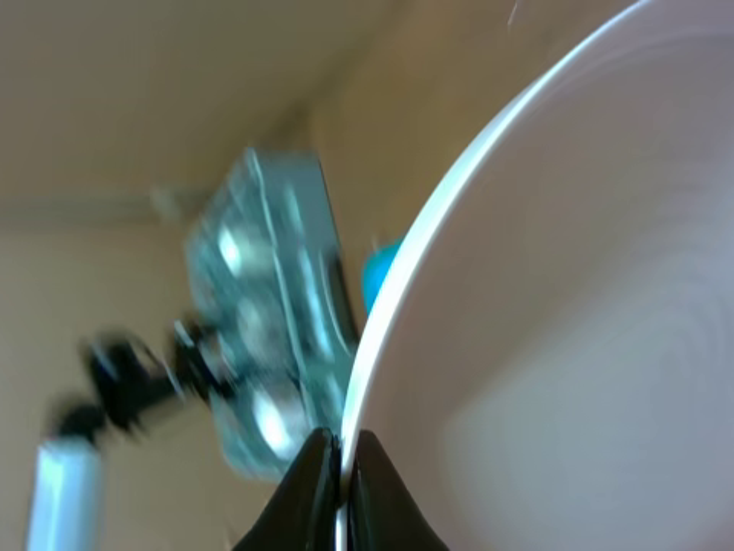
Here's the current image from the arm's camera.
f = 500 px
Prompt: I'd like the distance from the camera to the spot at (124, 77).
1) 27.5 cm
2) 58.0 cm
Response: 2

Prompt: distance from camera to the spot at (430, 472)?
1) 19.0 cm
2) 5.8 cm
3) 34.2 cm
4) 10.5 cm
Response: 4

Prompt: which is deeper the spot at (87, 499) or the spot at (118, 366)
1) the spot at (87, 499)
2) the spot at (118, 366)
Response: 2

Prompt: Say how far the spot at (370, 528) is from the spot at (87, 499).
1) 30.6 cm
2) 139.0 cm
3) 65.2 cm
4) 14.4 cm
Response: 3

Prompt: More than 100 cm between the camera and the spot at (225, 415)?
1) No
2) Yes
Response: 1

